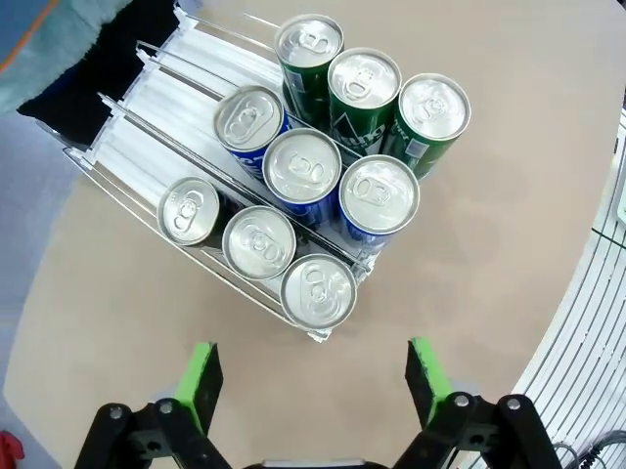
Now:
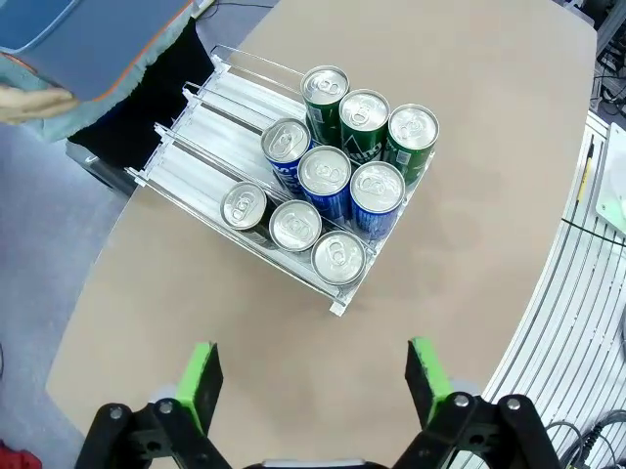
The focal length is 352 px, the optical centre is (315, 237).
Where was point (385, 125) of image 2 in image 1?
[394, 102]
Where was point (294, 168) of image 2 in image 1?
[260, 159]
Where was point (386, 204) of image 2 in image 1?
[391, 220]
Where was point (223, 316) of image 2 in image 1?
[179, 333]
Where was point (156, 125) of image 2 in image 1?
[102, 96]
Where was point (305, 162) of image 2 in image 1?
[274, 152]
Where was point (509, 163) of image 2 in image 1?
[537, 157]
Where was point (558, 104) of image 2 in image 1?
[592, 90]
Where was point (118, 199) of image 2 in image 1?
hidden
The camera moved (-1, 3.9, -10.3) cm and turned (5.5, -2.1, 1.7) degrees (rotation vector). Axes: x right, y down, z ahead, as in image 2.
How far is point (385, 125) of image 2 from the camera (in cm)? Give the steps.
In image 1: (394, 102)
Lens distortion: too large to triangulate
Estimated depth ≈ 33.8 cm
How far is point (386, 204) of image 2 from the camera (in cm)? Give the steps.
In image 1: (391, 220)
Lens distortion: small
Without the rotation = (391, 220) rotated by (-5.5, 2.1, -1.7) degrees = (405, 251)
Shift in y = 251 - 204 = 47 px
Pixels from centre = 251 - 237 = 14 px
Depth = (focal length * move down - pixels from centre * move ahead) / shift = (352 * 3.9 - 14 * (-10.3)) / 47 = (1372.8 - (-144.2)) / 47 = 1517 / 47 = 32.3 cm
